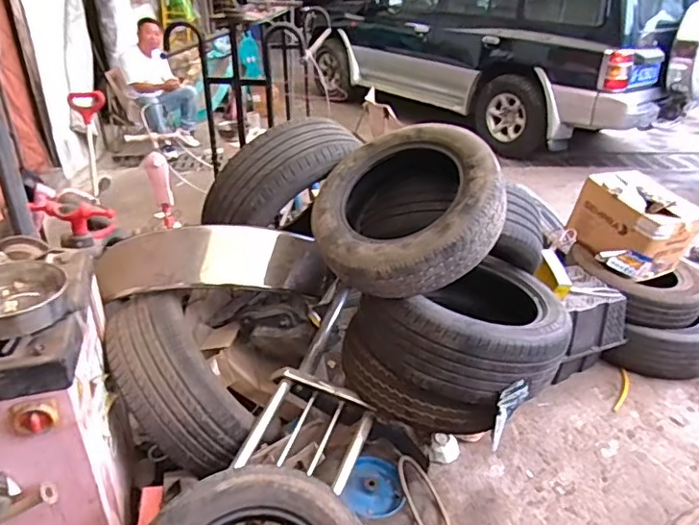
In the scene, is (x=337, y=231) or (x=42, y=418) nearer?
(x=42, y=418)

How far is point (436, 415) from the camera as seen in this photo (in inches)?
62.48

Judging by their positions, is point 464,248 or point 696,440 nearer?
point 464,248

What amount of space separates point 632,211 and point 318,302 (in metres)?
1.433

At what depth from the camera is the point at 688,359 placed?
2.332 metres

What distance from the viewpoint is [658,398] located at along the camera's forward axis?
7.360 ft

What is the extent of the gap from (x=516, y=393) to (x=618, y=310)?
2.944 feet

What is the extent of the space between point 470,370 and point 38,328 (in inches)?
41.67

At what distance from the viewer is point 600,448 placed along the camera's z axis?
6.558 ft

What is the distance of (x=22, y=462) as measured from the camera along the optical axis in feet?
4.175

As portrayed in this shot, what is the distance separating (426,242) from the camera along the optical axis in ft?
4.583

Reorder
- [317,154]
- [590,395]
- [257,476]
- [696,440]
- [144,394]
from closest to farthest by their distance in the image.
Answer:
[257,476] < [144,394] < [317,154] < [696,440] < [590,395]

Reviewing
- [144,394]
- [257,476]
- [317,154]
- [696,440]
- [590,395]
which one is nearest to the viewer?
[257,476]

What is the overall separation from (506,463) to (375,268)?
102.0 cm

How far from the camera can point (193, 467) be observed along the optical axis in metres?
1.657

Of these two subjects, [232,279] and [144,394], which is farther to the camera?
[232,279]

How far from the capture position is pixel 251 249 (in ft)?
6.068

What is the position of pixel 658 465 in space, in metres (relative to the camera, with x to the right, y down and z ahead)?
(1.145, 0.754, 1.928)

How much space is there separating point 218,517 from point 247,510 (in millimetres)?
66

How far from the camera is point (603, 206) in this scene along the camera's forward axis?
2.345 m

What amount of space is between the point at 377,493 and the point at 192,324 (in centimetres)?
79.7

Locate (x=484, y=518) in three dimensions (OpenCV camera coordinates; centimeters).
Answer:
(44.4, 84.1, 175.2)

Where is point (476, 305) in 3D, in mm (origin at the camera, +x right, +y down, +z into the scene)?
(424, 142, 1776)
